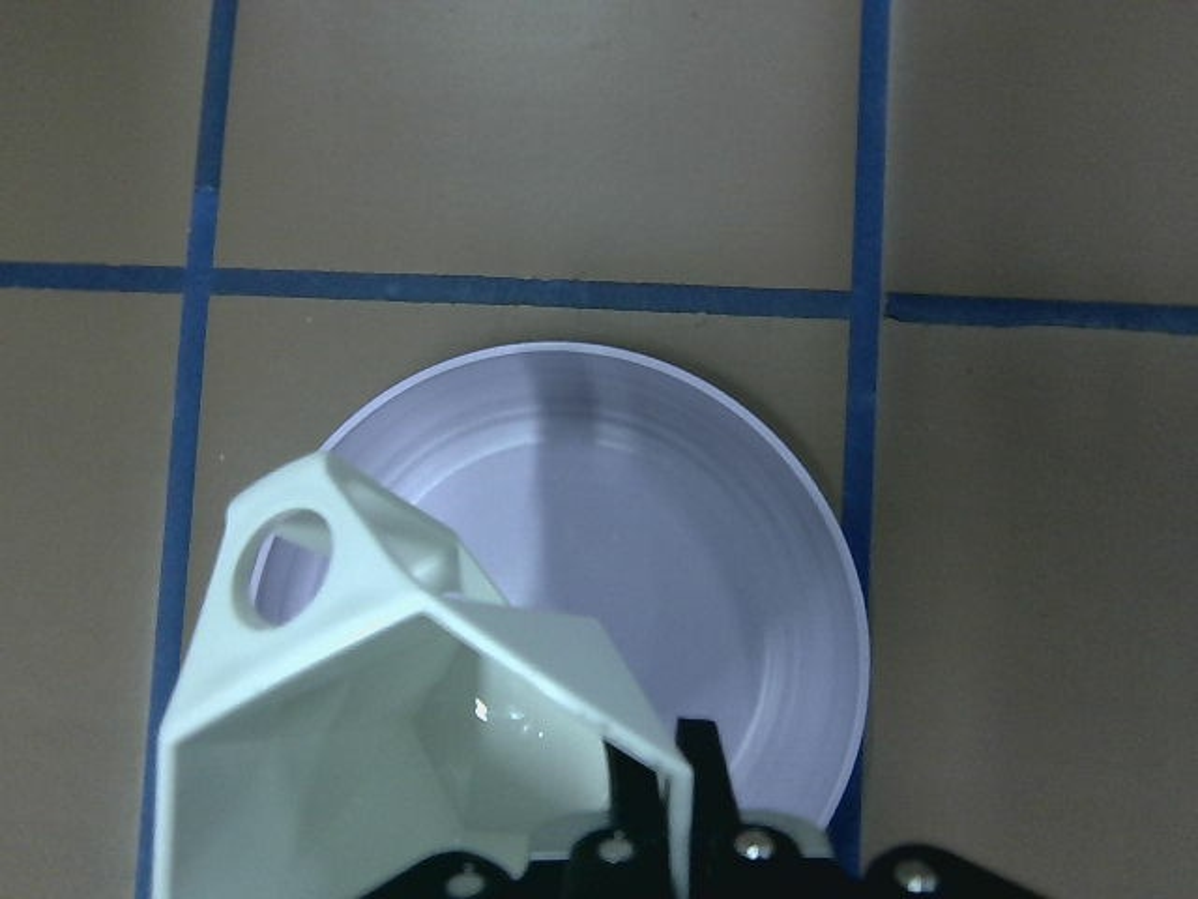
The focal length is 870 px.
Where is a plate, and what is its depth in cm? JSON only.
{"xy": [609, 486], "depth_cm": 29.3}
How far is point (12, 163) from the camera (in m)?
0.318
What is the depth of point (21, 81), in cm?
32.0
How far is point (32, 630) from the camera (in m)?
0.311
